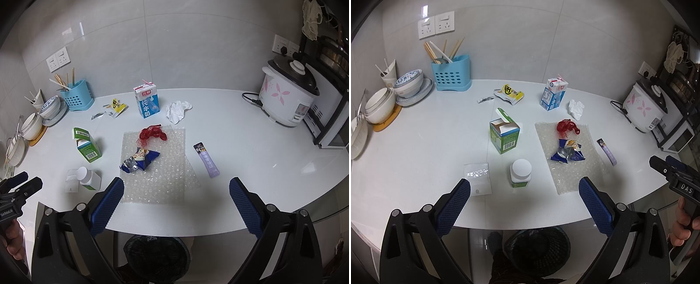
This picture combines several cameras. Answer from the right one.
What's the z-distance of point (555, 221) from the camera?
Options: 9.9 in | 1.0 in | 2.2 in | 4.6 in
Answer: 9.9 in
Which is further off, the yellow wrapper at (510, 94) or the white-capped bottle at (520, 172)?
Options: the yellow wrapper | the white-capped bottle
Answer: the yellow wrapper
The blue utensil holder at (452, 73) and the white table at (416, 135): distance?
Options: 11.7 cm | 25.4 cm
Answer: 25.4 cm
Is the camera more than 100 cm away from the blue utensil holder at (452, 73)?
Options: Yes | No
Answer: No
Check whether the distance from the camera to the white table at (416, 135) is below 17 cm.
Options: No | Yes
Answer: No
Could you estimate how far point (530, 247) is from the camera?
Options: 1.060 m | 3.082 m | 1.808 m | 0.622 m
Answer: 0.622 m
